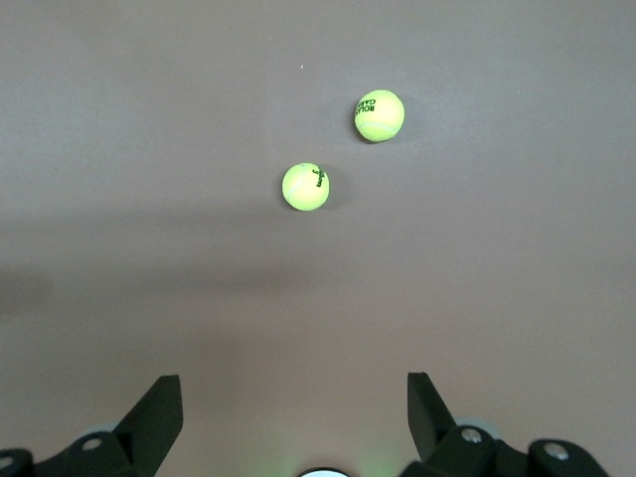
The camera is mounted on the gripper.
[request] ok so the point at [279, 85] and the point at [239, 439], which one is further away from the camera in this shot
[reply] the point at [239, 439]
[request] Would the point at [359, 279] be more than 30 centimetres from the camera in this shot?
[reply] yes
[request] What distance is there between the point at [323, 302] and the point at [359, 279] in cm?
[reply] ~7.0 centimetres
[request] what's the real distance the point at [279, 85] to the point at [44, 116]
In cm, please.
[reply] ~36.3 centimetres
[request] Give me the depth of the point at [323, 302]. In cm, please.
[reply] ~62.9 centimetres
